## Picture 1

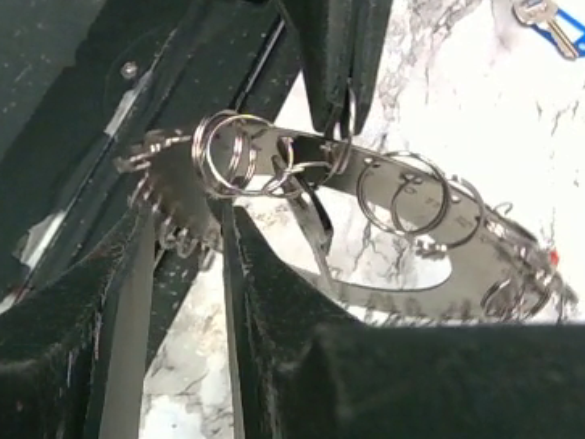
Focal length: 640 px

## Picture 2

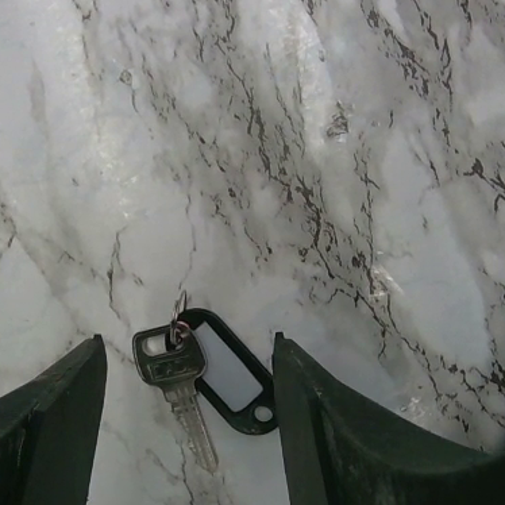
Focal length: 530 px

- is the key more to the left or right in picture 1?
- Right.
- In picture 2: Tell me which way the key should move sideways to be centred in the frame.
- Right.
